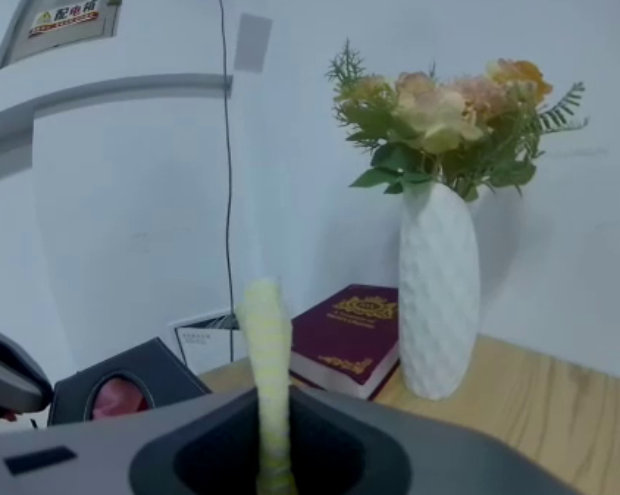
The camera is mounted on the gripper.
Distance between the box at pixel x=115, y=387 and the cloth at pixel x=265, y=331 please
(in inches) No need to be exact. Around 6 in.
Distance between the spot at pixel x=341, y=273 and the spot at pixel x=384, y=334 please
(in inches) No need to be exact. Around 11 in.
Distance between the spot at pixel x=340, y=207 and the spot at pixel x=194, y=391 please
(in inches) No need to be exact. Around 17 in.
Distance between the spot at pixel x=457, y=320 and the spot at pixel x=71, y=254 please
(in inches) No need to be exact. Around 33 in.
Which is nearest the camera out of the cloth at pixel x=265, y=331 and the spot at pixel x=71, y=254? That would be the cloth at pixel x=265, y=331.
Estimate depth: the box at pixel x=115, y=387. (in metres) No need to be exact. The box at pixel x=115, y=387 sits about 0.12 m away.
